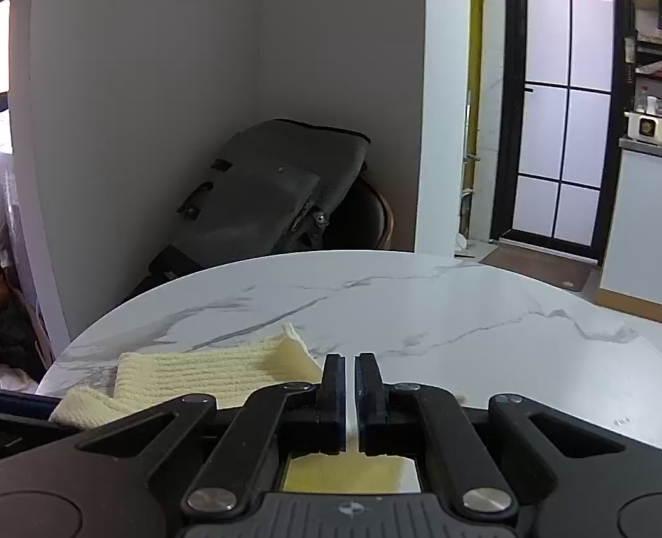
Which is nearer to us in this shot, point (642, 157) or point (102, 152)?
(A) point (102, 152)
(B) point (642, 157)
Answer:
(A)
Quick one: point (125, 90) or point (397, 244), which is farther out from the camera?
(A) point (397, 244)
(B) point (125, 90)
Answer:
(A)
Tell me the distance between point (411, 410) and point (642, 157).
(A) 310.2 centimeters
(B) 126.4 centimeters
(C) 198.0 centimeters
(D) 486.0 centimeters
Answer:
(C)
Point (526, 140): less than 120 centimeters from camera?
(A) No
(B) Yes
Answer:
(A)
